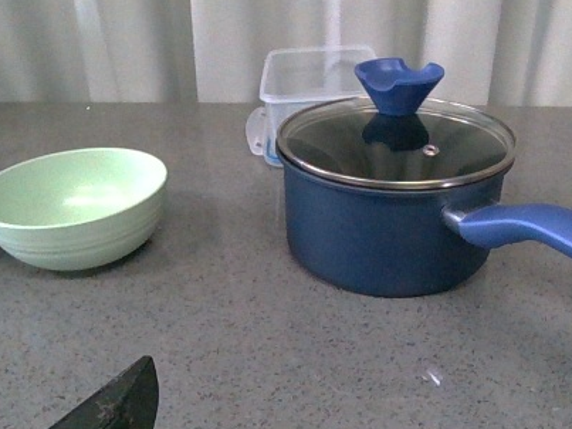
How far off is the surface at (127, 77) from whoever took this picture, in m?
0.788
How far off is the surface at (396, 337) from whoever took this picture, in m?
0.349
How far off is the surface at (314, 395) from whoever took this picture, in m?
0.310
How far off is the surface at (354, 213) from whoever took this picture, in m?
0.358
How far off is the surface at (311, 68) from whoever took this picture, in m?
0.762
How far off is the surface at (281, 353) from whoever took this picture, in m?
0.342
